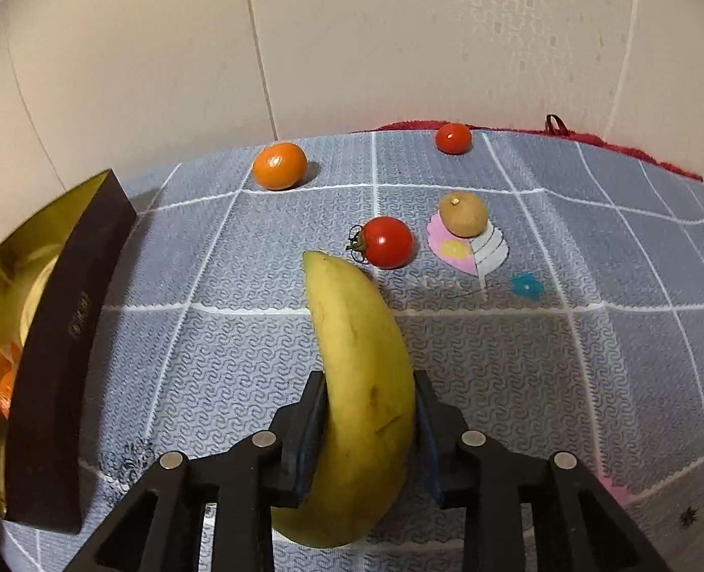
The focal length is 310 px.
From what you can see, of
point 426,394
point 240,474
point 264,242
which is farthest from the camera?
point 264,242

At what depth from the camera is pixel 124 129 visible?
0.919 feet

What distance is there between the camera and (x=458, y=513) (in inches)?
3.61

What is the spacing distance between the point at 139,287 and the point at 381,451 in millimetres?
187

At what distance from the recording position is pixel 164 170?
285mm

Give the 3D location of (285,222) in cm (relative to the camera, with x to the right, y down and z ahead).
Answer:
(-4.4, -4.2, 20.0)

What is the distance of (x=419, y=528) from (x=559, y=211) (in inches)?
8.56

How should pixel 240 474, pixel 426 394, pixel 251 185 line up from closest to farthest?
pixel 240 474, pixel 426 394, pixel 251 185

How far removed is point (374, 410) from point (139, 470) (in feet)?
0.40

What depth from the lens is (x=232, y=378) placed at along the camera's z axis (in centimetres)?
13.6

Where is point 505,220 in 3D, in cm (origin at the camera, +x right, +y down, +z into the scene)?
(10.1, -4.4, 18.6)

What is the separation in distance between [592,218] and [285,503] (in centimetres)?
25.9

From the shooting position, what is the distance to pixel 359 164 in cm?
23.6

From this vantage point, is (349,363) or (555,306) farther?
(555,306)

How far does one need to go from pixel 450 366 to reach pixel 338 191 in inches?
5.63

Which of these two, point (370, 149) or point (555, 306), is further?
point (370, 149)

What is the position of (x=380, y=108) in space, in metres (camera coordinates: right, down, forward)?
(0.028, -0.184, 0.285)

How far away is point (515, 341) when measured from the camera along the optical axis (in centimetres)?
13.4

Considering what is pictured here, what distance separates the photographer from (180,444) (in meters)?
0.12

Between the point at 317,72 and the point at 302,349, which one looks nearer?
the point at 302,349

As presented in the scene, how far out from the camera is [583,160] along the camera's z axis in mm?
229

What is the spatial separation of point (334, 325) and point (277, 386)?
0.04 metres

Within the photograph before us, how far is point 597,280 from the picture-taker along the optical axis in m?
0.15
